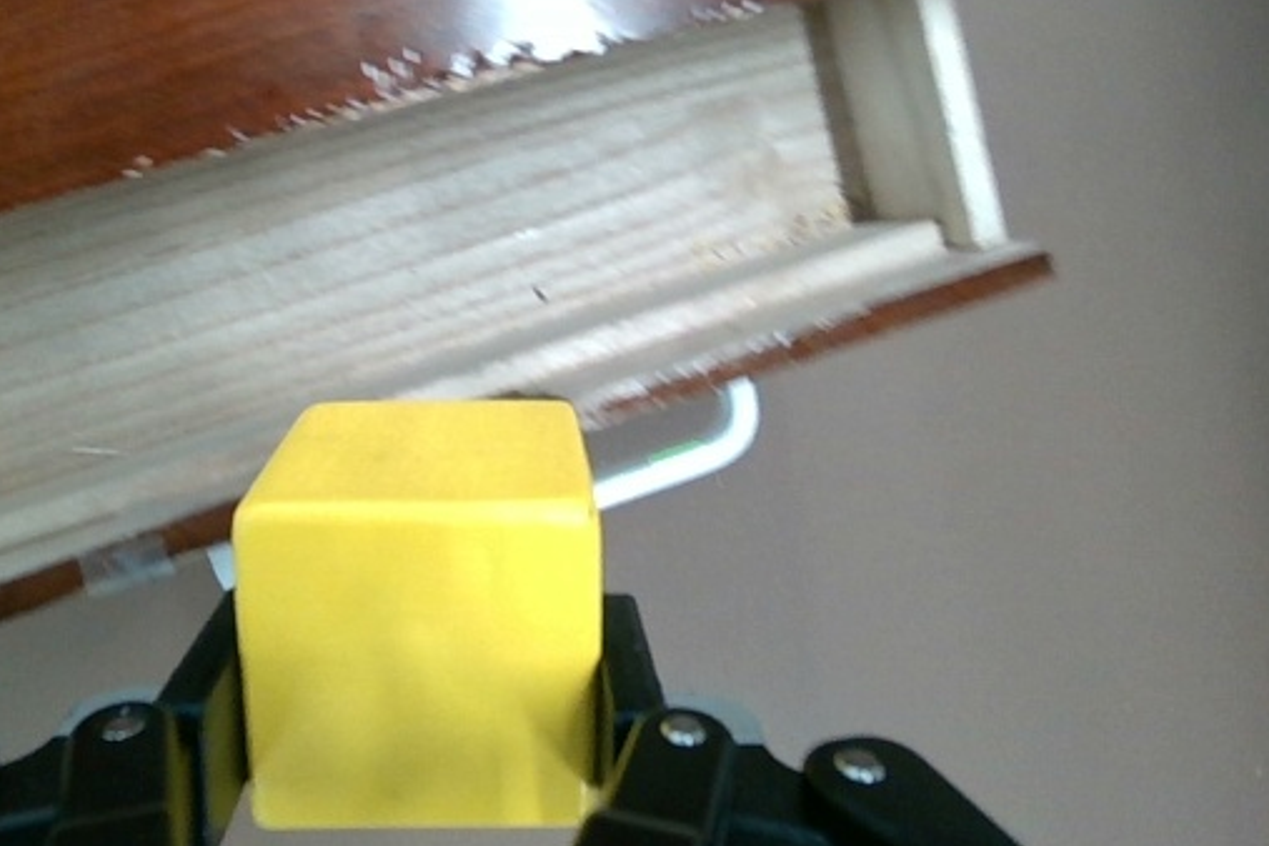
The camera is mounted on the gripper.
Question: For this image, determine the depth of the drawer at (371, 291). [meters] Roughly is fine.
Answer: ~0.31m

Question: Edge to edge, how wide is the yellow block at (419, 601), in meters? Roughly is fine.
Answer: ~0.05m

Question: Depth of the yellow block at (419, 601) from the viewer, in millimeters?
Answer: ~132mm

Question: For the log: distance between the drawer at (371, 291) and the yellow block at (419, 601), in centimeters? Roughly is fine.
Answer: ~18cm

